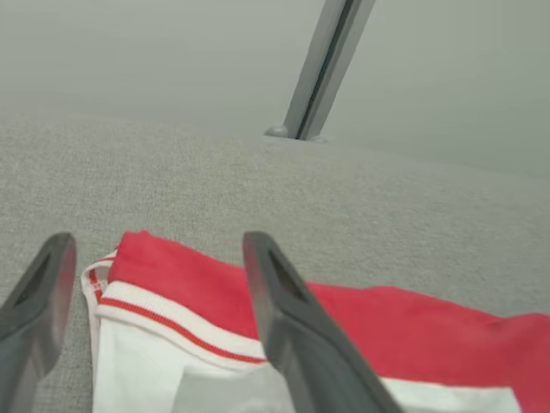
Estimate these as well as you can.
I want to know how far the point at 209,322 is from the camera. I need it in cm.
17.6 cm.

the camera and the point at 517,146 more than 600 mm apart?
Yes.

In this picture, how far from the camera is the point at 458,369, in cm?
19.7 cm.

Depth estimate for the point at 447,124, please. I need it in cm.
78.5 cm.

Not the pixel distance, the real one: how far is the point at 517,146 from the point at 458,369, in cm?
73.5 cm.

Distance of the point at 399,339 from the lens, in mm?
201 mm.

